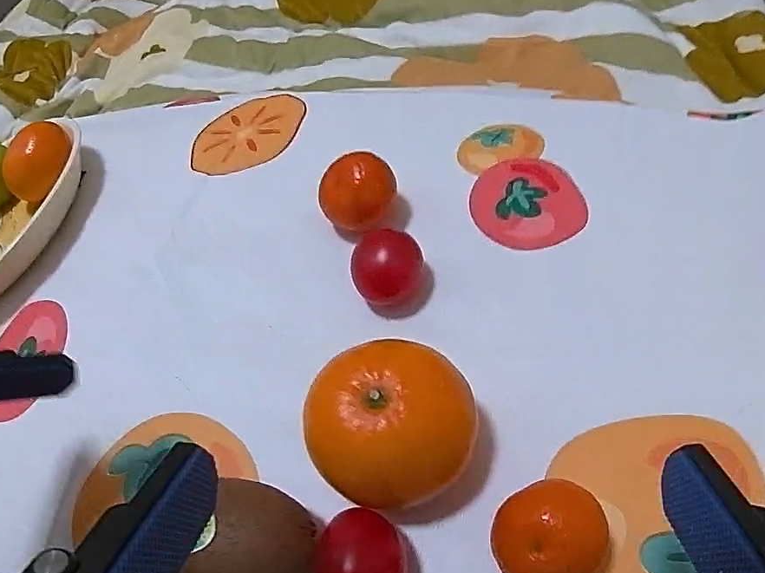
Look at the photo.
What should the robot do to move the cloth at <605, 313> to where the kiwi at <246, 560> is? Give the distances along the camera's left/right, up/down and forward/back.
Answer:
Left: 12.9cm, down: 7.3cm and back: 7.4cm.
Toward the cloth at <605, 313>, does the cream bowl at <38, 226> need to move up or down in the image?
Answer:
Down.
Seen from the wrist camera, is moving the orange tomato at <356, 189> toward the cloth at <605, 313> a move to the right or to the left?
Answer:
Right.
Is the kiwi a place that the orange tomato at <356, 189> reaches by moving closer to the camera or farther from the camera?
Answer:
Closer.
